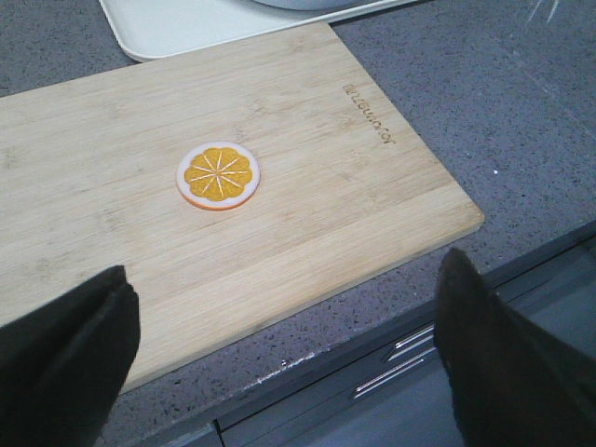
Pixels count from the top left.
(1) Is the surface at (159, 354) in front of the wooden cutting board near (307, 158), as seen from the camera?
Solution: Yes
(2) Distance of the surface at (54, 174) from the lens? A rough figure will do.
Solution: About 12 inches
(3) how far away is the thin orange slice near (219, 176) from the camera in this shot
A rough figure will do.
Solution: About 12 inches
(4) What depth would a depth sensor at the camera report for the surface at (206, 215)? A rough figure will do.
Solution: About 12 inches
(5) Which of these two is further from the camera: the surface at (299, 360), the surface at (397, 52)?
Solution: The surface at (397, 52)
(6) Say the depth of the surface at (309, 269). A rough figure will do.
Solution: About 11 inches
